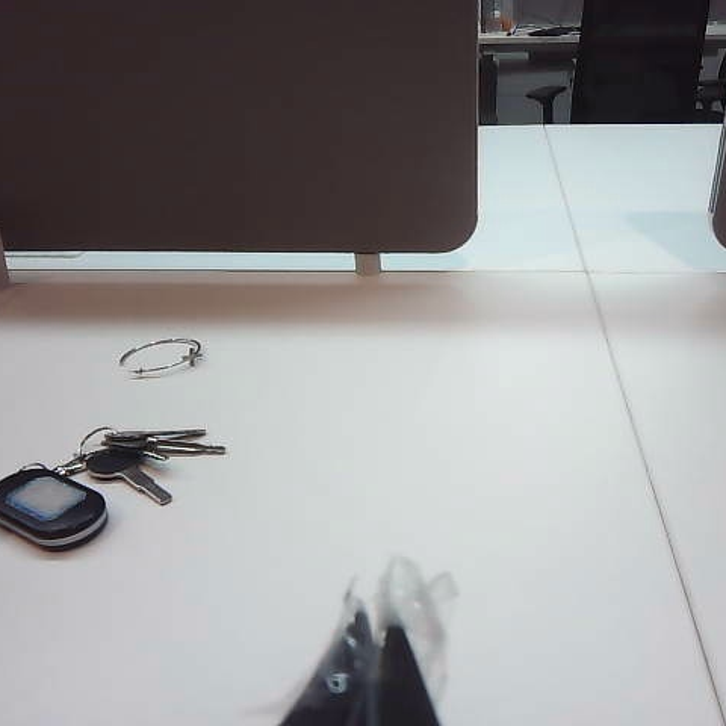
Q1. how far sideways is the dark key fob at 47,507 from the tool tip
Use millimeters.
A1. Left: 184 millimetres.

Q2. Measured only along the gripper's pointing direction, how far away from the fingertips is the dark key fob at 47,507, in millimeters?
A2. 195 millimetres.

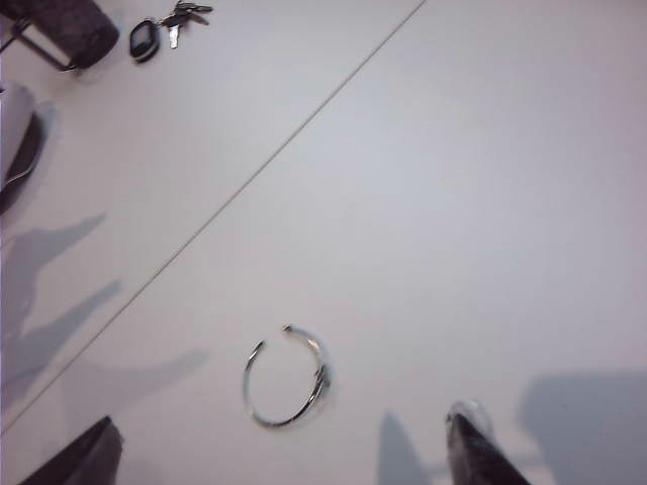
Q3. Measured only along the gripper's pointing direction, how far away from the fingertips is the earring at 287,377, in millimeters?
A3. 123 millimetres.

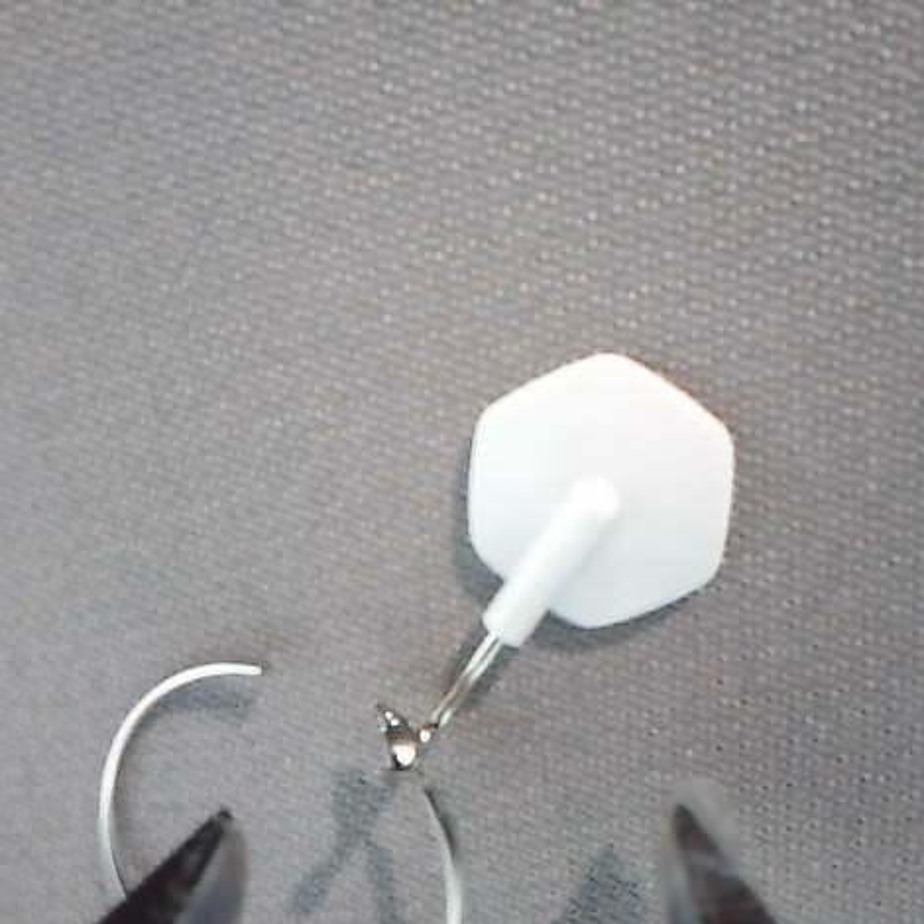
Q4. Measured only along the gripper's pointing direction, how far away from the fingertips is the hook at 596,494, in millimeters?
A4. 20 millimetres.

